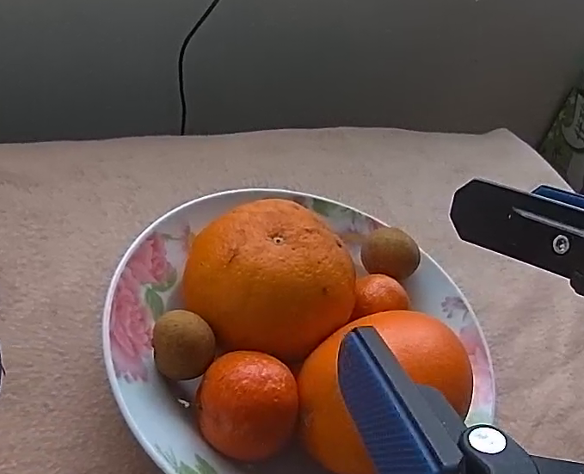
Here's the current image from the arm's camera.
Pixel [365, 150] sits 40 cm from the camera.
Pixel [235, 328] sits 20 cm from the camera.
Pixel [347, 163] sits 38 cm from the camera.
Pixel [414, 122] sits 67 cm from the camera.
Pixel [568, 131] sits 82 cm from the camera.
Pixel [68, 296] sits 23 cm from the camera.
